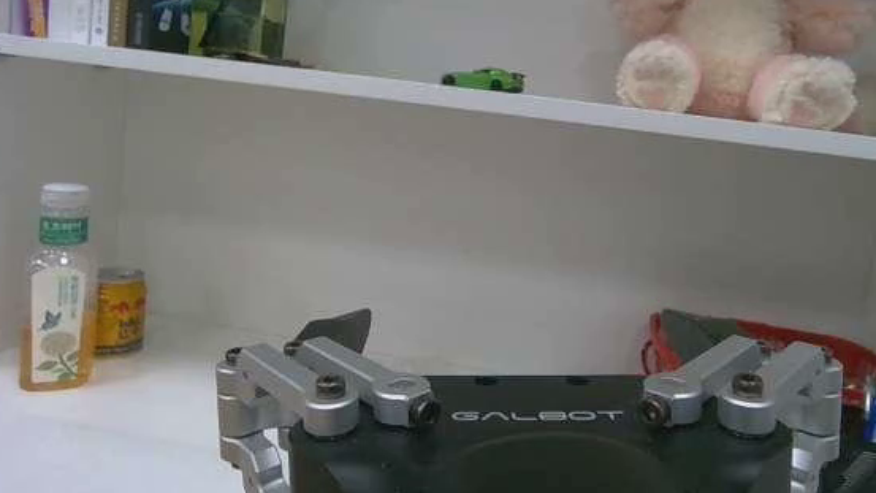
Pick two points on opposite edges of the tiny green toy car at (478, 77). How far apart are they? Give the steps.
Actual size ≈ 7.8 cm
Edge pixels: (446, 74), (523, 82)
Apparent size = √((523 - 446)² + (82 - 74)²) = 77 px
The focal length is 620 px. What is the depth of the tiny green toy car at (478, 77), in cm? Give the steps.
Depth = focal length × actual size / apparent size = 620 × 7.8 / 77 = 62.8 cm
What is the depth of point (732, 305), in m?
0.753
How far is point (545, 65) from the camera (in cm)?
75.5
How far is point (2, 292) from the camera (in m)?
0.675
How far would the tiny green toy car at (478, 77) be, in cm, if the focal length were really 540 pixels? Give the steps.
Depth = focal length × actual size / apparent size = 540 × 7.8 / 77 = 54.7 cm
